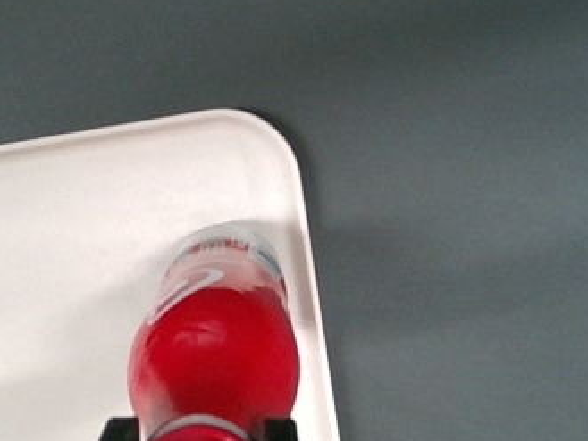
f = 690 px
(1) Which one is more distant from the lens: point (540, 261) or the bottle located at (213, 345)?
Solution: point (540, 261)
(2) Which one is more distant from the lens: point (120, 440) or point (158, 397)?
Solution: point (158, 397)
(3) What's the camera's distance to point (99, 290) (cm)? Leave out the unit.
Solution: 31.2
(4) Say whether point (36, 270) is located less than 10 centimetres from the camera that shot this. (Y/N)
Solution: N
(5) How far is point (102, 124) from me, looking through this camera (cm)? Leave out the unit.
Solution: 30.5
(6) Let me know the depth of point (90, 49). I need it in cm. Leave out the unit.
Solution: 30.1
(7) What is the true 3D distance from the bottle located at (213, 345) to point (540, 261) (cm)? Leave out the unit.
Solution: 21.2
